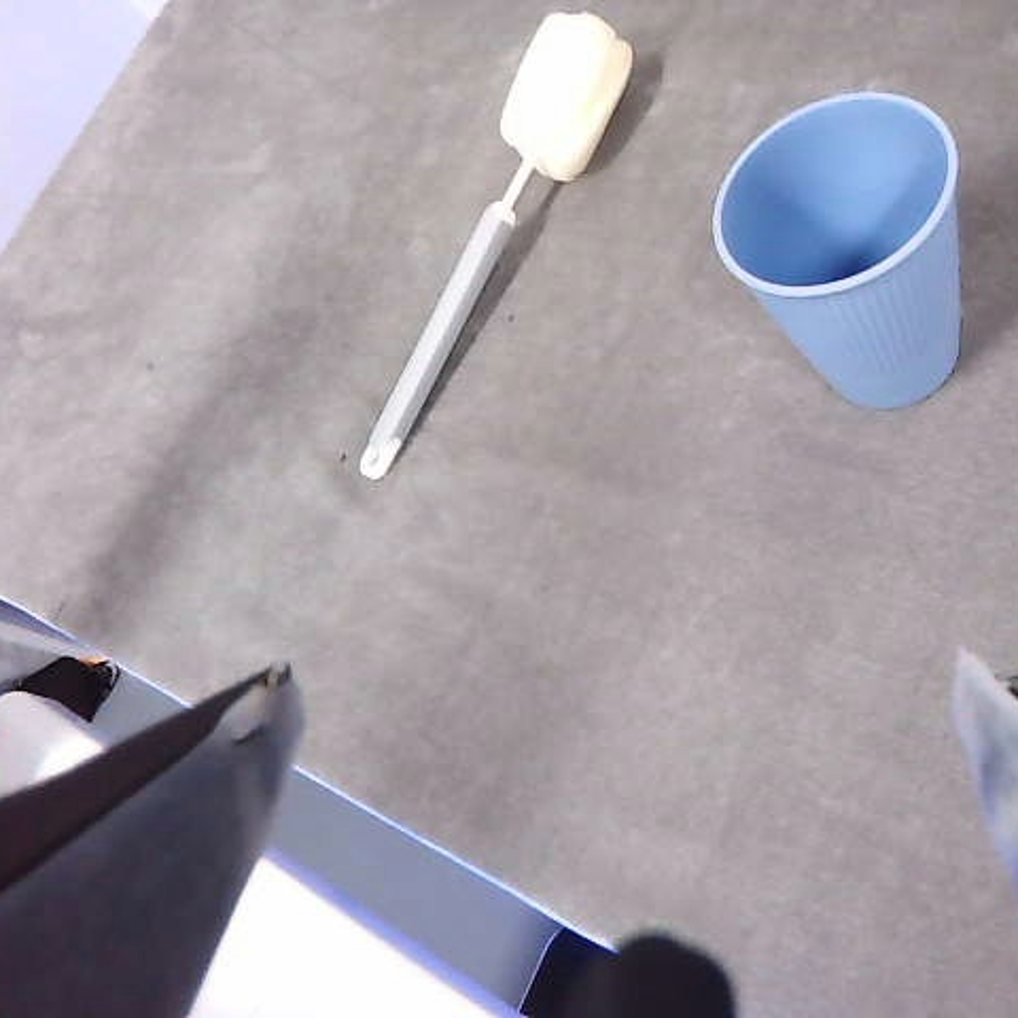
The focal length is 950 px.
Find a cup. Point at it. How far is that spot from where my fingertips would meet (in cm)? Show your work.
Where the fingertips would meet: at (637, 690), depth ≈ 13.4 cm
Cup: at (836, 211), depth ≈ 37.9 cm
Forward = object depth - fingertip depth = 37.9 - 13.4 = 24.5 cm
Right of the fingertips ≈ 7.8 cm
Down from the fingertips ≈ -14.3 cm
Straight-line distance = sqrt(forward^2 + right^2 + down^2) = sqrt(24.5^2 + 7.8^2 + (-14.3)^2) = 29.4 cm
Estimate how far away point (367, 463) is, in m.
0.517
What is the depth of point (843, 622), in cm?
37.9
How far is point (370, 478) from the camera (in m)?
0.517
